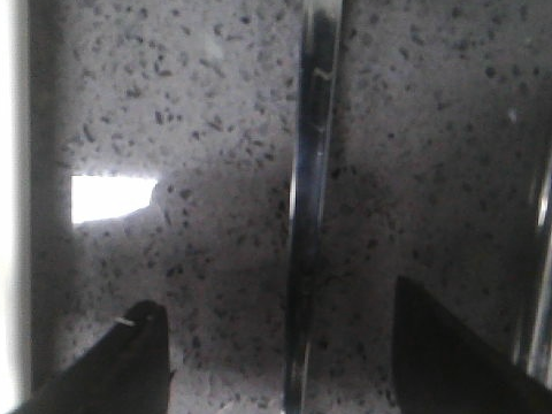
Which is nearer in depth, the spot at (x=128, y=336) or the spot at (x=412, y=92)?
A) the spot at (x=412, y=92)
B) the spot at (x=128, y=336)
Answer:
B)
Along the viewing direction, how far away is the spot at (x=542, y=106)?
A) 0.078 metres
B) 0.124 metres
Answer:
B)
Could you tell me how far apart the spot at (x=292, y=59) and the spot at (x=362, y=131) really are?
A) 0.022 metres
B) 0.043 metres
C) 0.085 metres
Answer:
A)
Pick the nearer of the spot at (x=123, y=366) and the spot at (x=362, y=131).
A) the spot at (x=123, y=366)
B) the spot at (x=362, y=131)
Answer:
A)
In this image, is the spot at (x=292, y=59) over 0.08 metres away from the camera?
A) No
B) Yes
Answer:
B)
